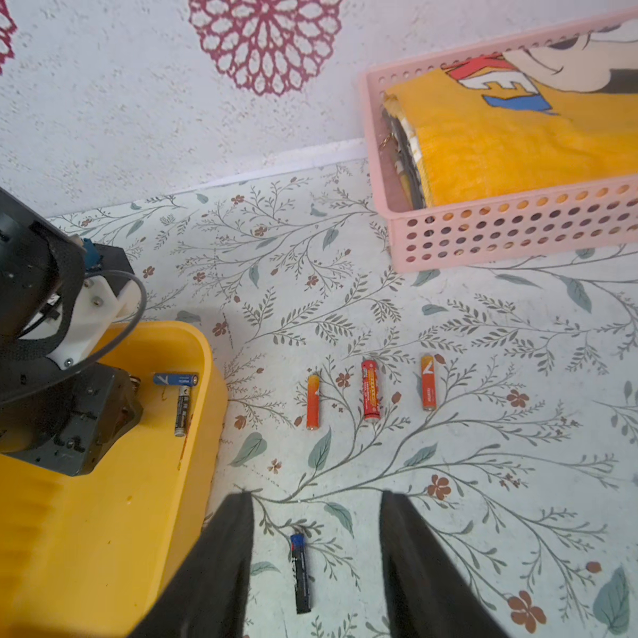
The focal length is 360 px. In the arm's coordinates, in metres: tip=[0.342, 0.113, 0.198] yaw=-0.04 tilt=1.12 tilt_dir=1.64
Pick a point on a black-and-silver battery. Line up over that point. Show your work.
Black-and-silver battery: at (186, 391)
Where the gripper would land: (377, 567)
Offset right in the image ≈ -0.164 m
Offset up in the image ≈ 0.130 m
Image right, in the arm's axes = (cos(yaw), sin(yaw)) = (cos(-0.04), sin(-0.04)) = (0.999, -0.040)
Image up, in the arm's axes = (-sin(yaw), cos(yaw)) = (0.040, 0.999)
Move = offset right × image right + offset up × image up = -0.164 × (0.999, -0.040) + 0.130 × (0.040, 0.999) = (-0.159, 0.136) m
New position = tip + move = (0.342, 0.113) + (-0.159, 0.136) = (0.183, 0.249) m
Length of the move = √((-0.159)² + 0.136²) = 0.209 m
Lined up before moving (within 0.02 m)? 0.209 ≥ 0.02, so no
